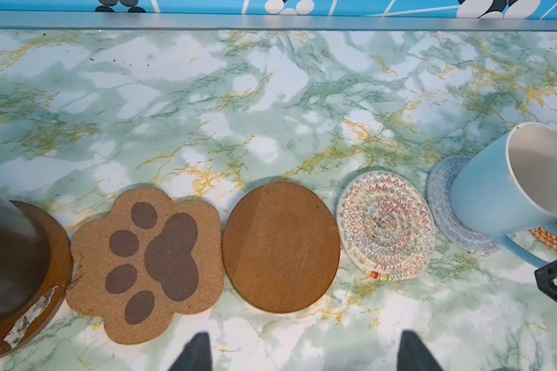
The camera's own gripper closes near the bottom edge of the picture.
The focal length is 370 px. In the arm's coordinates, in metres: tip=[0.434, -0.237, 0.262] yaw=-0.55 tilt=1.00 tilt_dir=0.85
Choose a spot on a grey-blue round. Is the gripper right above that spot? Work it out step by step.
Grey-blue round: pixel (445, 197)
Where the gripper would land: (221, 360)
Error right in the picture ≈ 0.226 m
Error up in the picture ≈ 0.144 m
Picture right, in the arm's axes = (cos(yaw), sin(yaw)) = (cos(-0.55), sin(-0.55)) = (0.853, -0.523)
Picture up, in the arm's axes = (-sin(yaw), cos(yaw)) = (0.523, 0.853)
Move = error right * picture right + error up * picture up = 0.226 * (0.853, -0.523) + 0.144 * (0.523, 0.853) = (0.268, 0.005) m
Target = tip + move = (0.434, -0.237) + (0.268, 0.005) = (0.702, -0.232) m
Length of the move = sqrt(0.268^2 + 0.005^2) = 0.268 m
Lined up (within 0.02 m)? 0.268 >= 0.02, so no
